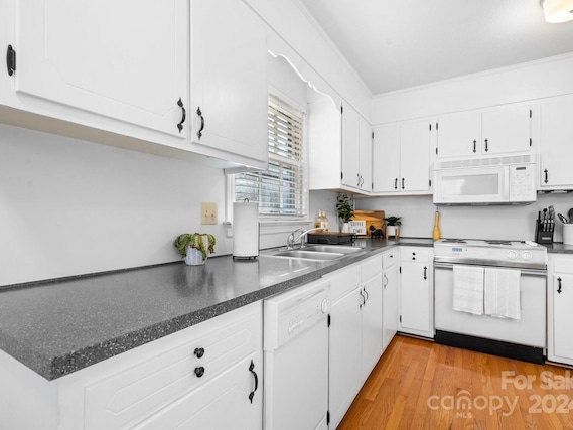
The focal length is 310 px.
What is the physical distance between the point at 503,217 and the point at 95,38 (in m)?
3.60

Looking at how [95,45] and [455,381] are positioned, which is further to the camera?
[455,381]

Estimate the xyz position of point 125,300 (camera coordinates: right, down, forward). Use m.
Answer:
(-0.46, 0.25, 0.90)

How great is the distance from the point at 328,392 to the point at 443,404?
0.94 m

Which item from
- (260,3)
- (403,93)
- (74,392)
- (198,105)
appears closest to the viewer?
(74,392)

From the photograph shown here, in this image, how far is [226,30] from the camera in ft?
4.53

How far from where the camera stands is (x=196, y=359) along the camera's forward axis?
82 cm

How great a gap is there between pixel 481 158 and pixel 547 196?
71 centimetres

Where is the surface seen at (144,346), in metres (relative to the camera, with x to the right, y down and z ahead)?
(-0.32, 0.29, 0.69)

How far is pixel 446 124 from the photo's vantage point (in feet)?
10.6

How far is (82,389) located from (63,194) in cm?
80

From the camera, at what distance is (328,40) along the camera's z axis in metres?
2.41

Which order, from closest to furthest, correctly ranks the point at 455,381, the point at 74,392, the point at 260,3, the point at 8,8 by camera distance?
the point at 74,392
the point at 8,8
the point at 260,3
the point at 455,381

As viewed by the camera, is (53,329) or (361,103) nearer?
(53,329)

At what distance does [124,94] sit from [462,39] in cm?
263

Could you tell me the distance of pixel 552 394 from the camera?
6.96ft

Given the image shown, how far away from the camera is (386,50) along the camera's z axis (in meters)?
2.63

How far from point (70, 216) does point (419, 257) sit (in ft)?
9.24

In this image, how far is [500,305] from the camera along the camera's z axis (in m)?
2.60

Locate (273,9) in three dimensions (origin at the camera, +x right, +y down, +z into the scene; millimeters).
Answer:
(-73, -1137, 1729)

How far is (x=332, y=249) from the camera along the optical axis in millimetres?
2524

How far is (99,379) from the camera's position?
609mm

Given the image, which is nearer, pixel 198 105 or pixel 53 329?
pixel 53 329
